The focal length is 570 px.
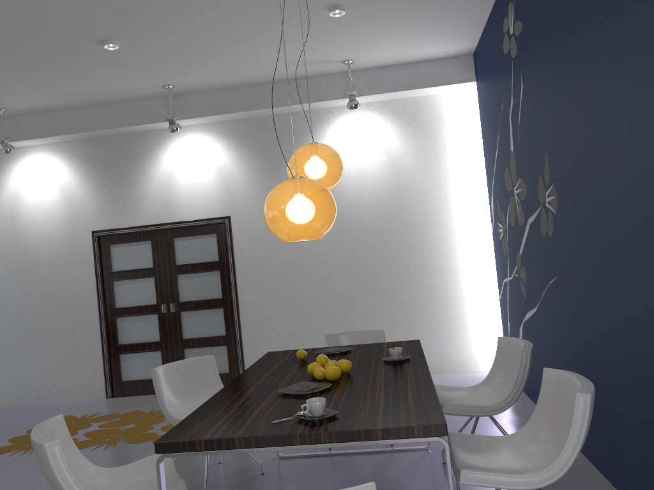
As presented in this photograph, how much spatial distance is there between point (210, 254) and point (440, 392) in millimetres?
3895

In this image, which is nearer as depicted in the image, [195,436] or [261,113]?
[195,436]

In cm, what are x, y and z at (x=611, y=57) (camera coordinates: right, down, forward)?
(132, -87, 263)

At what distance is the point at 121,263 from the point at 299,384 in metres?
4.71

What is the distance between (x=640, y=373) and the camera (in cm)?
266

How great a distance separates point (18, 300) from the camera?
7069 millimetres

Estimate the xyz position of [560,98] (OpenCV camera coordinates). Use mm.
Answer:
(1406, -883, 3412)

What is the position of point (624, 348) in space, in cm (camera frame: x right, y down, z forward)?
(148, 52, 282)

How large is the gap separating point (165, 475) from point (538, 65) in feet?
11.0

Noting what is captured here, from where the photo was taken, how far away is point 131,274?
693 cm

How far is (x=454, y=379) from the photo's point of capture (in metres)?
6.13

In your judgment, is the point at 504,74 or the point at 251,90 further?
the point at 251,90

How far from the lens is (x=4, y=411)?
6.77 meters

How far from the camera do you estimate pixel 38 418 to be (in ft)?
20.4

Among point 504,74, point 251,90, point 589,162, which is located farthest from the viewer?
point 251,90

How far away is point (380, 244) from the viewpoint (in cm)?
657

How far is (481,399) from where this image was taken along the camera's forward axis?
354cm

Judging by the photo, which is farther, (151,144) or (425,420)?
(151,144)

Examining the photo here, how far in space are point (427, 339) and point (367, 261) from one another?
1119 mm

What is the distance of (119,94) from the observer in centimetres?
634

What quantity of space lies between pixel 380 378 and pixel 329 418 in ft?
2.36

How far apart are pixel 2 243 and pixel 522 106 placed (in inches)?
248

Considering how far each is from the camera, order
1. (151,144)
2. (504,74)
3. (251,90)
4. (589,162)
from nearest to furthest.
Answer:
(589,162) < (504,74) < (251,90) < (151,144)
